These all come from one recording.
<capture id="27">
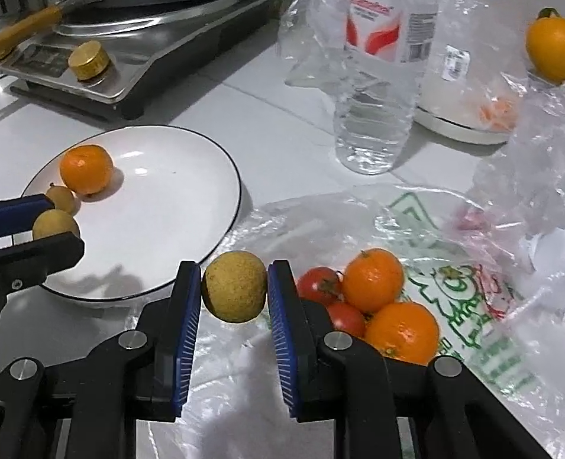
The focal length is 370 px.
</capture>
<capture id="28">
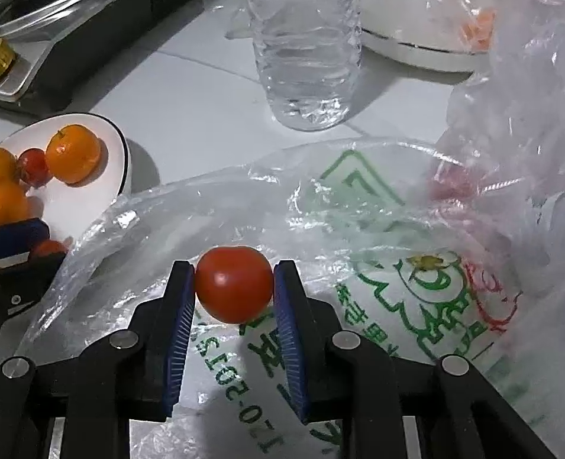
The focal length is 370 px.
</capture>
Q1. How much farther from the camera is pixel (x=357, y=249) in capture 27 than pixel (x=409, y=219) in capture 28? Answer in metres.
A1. 0.09 m

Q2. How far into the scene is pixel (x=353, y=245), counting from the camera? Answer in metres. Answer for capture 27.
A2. 0.25 m

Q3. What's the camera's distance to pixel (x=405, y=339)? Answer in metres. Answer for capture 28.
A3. 0.16 m

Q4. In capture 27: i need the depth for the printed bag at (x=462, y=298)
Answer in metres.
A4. 0.24 m

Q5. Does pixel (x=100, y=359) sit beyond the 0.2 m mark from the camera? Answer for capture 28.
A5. no

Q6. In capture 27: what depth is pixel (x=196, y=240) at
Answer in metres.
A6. 0.25 m

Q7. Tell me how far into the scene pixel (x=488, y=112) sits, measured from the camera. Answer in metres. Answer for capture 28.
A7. 0.14 m

